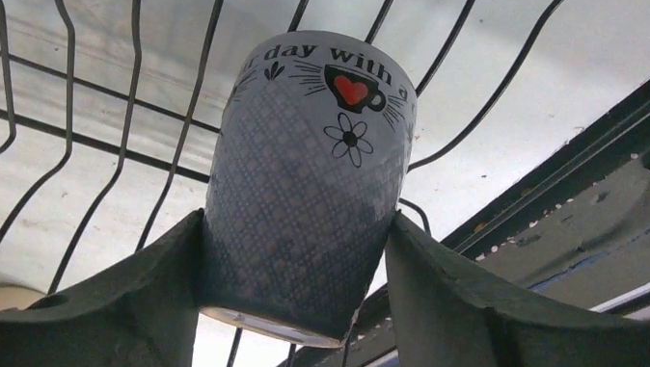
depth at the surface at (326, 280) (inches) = 4.3
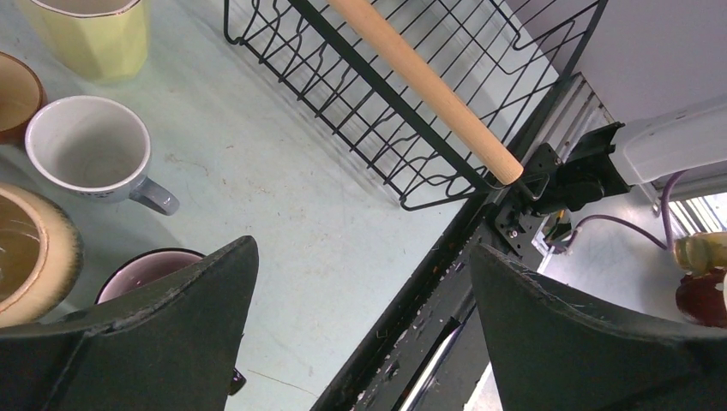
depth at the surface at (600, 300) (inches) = 3.4
